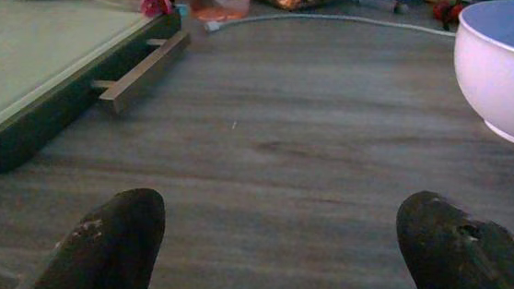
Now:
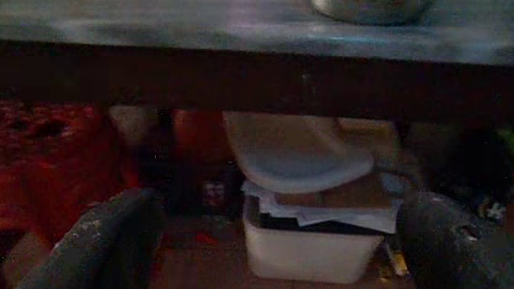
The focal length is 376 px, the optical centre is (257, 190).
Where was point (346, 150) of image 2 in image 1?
hidden
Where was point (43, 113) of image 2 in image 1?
hidden
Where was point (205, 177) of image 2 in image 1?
hidden
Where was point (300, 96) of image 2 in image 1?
out of view
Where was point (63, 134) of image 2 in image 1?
hidden
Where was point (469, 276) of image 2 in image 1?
on the gripper
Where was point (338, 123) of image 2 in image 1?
hidden
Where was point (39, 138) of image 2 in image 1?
hidden
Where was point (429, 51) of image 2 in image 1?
out of view
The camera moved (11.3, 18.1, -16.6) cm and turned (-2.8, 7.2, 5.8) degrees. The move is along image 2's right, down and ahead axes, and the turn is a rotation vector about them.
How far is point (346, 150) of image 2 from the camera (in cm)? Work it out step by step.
In image 1: hidden, so can't triangulate
Depth ≈ 84.5 cm
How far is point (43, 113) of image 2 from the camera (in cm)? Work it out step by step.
In image 1: hidden, so can't triangulate
Depth ≈ 60.7 cm
